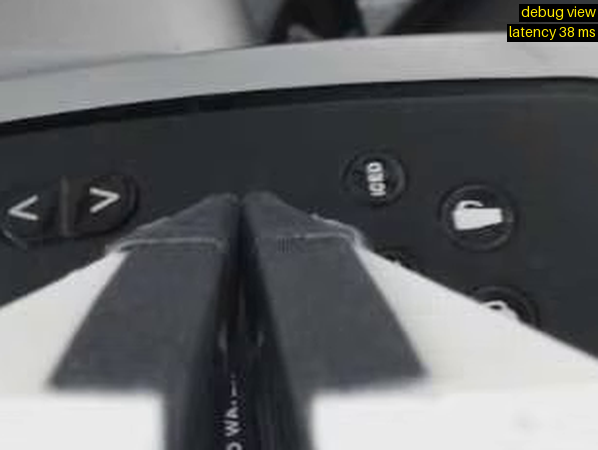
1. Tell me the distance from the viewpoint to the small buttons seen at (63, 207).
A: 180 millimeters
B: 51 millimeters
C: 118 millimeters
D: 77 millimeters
A: 180 millimeters
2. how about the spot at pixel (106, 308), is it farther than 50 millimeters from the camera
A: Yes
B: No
A: Yes
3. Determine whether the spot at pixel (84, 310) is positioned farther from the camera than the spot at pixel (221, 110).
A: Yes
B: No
B: No
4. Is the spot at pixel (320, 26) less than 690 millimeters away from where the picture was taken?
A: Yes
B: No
A: Yes
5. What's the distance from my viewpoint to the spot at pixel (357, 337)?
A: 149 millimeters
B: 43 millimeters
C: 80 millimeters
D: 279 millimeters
C: 80 millimeters
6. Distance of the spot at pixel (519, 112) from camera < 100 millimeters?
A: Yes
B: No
B: No
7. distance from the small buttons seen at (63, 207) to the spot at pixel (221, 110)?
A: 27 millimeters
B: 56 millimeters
A: 27 millimeters
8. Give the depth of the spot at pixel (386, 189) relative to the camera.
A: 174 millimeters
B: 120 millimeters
A: 174 millimeters
